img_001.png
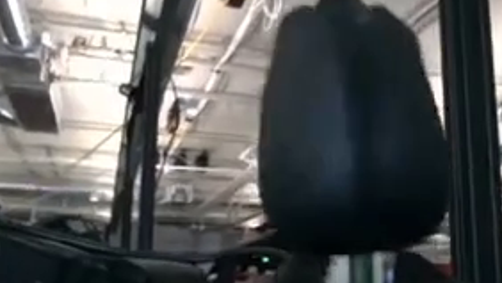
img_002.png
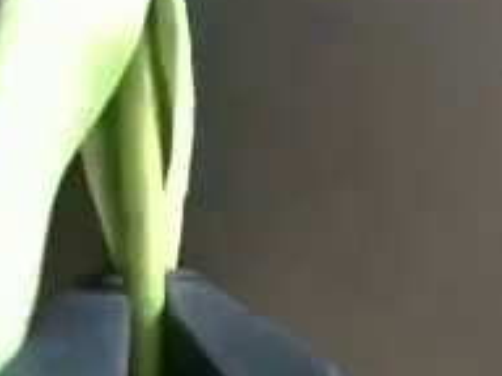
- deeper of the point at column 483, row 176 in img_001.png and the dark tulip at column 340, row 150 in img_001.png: The point at column 483, row 176 in img_001.png.
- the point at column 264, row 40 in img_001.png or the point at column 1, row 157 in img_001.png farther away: The point at column 1, row 157 in img_001.png.
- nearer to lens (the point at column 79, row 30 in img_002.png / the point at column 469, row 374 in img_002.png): The point at column 79, row 30 in img_002.png.
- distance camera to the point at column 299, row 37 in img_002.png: 0.1 meters.
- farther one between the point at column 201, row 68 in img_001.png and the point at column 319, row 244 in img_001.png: The point at column 201, row 68 in img_001.png.
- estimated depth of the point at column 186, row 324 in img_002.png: 0.1 meters.
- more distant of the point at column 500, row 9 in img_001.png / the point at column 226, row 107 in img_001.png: The point at column 226, row 107 in img_001.png.
